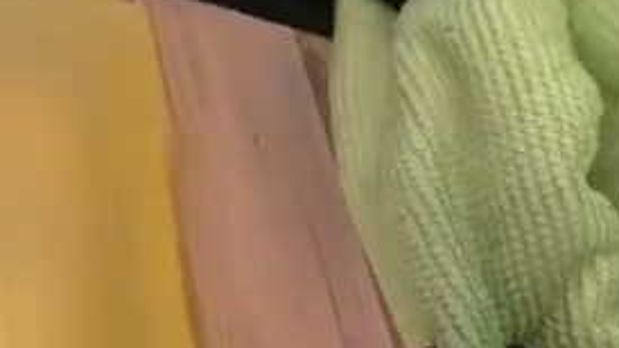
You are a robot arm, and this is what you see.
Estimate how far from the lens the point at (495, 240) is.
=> 103mm.
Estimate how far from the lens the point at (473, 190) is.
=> 108mm.
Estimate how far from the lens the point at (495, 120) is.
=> 107mm.
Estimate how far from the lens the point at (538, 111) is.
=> 105mm.
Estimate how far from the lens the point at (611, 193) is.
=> 103mm.
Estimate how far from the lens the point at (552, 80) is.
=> 107mm.
